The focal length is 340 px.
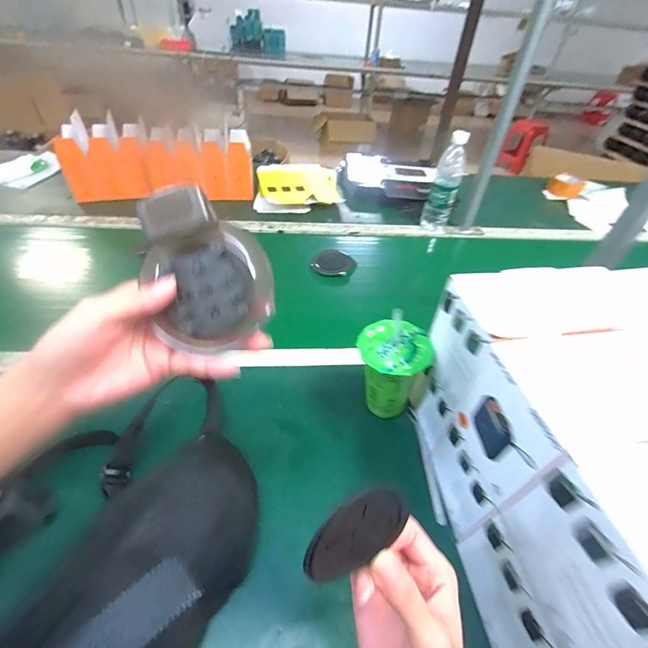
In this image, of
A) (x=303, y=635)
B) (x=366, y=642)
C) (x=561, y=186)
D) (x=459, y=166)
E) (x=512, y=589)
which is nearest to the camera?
(x=366, y=642)

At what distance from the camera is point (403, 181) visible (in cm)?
97.7

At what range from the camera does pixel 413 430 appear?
0.45 metres

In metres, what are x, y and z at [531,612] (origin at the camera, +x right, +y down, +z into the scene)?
(0.158, 0.220, 0.251)

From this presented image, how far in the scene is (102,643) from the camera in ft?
0.81

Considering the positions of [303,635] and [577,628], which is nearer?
[577,628]

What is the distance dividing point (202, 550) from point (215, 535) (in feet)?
0.05

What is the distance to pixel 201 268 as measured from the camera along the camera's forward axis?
0.733 ft

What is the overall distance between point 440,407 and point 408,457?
82 millimetres

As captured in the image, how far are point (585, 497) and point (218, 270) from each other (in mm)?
270

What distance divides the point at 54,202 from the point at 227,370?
3.039 ft

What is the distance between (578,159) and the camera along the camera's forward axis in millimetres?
1428

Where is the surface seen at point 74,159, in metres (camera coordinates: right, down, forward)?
(-0.568, -0.375, 0.779)

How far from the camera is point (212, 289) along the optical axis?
225 mm

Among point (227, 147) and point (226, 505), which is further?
point (227, 147)

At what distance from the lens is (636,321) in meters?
0.33

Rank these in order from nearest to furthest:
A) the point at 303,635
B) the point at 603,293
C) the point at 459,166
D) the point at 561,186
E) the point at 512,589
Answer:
the point at 512,589 < the point at 303,635 < the point at 603,293 < the point at 459,166 < the point at 561,186

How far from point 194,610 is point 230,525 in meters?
0.07

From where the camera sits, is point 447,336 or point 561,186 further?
point 561,186

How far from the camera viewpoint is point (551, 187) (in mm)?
1077

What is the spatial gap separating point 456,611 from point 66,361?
0.28m

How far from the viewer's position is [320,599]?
0.32m

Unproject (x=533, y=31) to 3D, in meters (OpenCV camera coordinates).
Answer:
(0.380, -0.530, 0.629)
